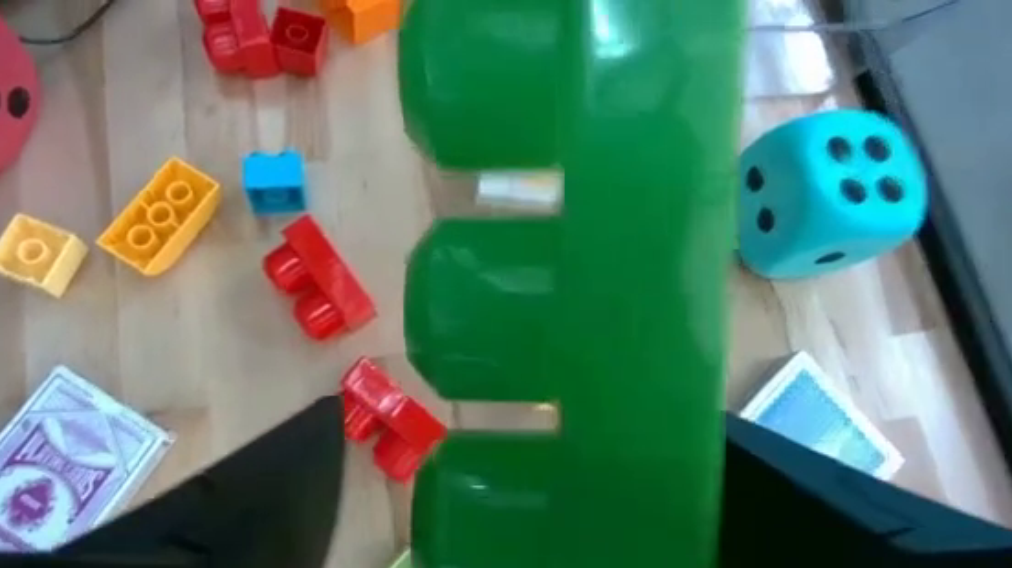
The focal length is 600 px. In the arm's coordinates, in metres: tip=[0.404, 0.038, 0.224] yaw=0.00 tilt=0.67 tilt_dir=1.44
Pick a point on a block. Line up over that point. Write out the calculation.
Block: pixel (582, 314)
Spot straight below the gripper: (516, 427)
Error right in the image ≈ -0.002 m
Error up in the image ≈ 0.005 m
Image right, in the arm's axes = (cos(yaw), sin(yaw)) = (cos(0.00), sin(0.00)) = (1.000, 0.000)
Image up, in the arm's axes = (-sin(yaw), cos(yaw)) = (0.000, 1.000)
Move = error right × image right + error up × image up = -0.002 × (1.000, 0.000) + 0.005 × (0.000, 1.000) = (-0.002, 0.005) m
Target = tip + move = (0.404, 0.038) + (-0.002, 0.005) = (0.402, 0.043) m
Distance to move = √((-0.002)² + 0.005²) = 0.005 m
Lined up to begin with (within 0.02 m)? 0.005 < 0.02, so yes
